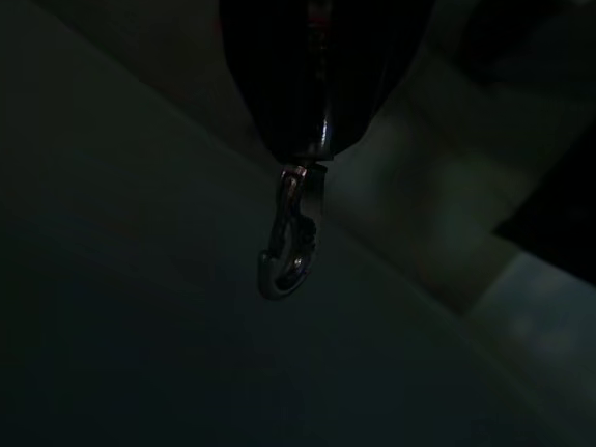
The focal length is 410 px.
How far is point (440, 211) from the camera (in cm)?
85.6
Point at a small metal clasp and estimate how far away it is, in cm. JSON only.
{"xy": [291, 244], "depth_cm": 9.9}
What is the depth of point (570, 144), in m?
0.85
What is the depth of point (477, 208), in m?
0.87
